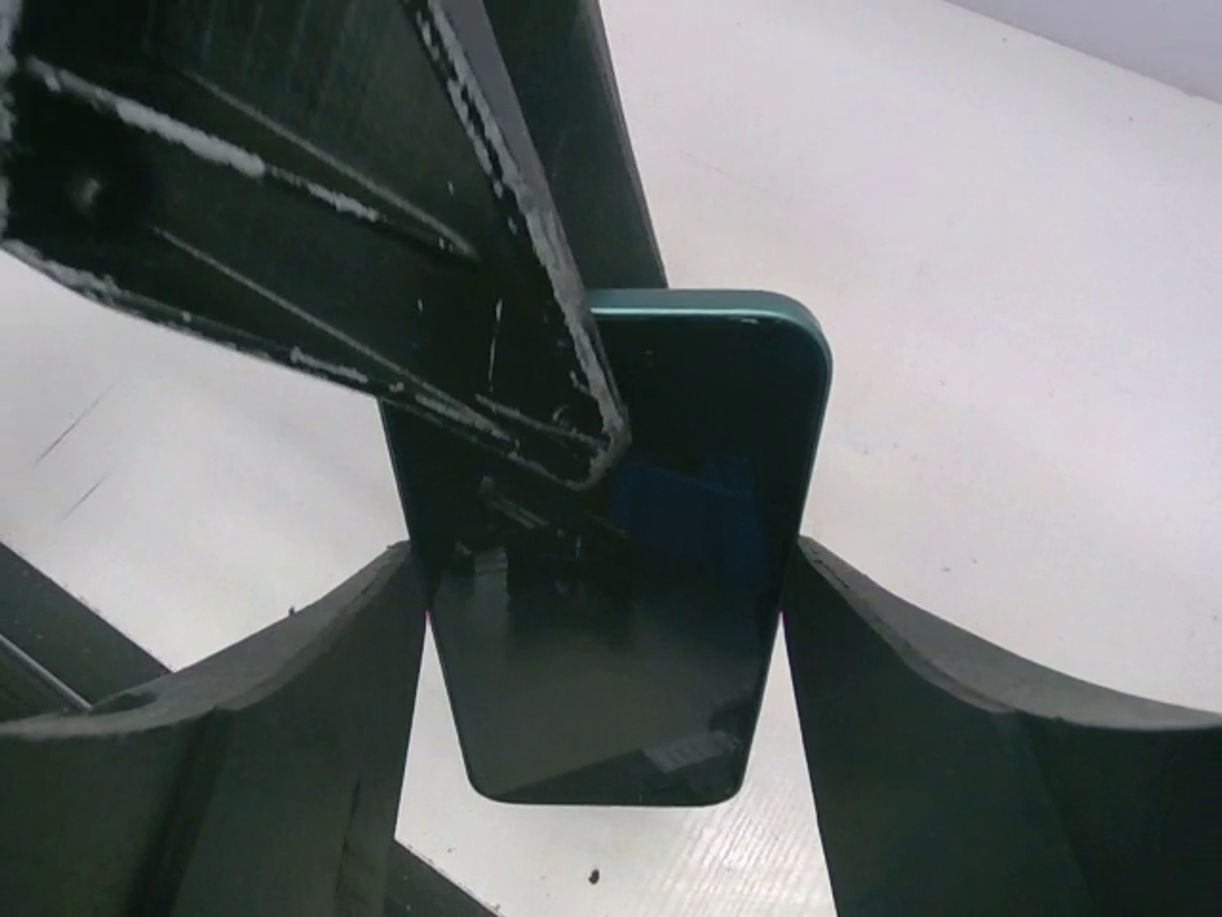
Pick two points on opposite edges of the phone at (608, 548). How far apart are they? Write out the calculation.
Real size ≈ 6.9 cm
Opposite edges: (417, 548), (789, 548)
Size in the image = 789 − 417 = 372 px
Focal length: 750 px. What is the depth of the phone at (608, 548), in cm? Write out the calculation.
Depth = focal length × real size ÷ size in the image = 750 × 6.9 ÷ 372 = 13.9 cm
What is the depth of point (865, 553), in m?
0.403
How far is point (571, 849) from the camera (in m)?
0.344
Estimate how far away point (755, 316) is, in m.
0.110
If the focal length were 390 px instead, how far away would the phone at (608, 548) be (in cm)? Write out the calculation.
Depth = focal length × real size ÷ size in the image = 390 × 6.9 ÷ 372 = 7.2 cm
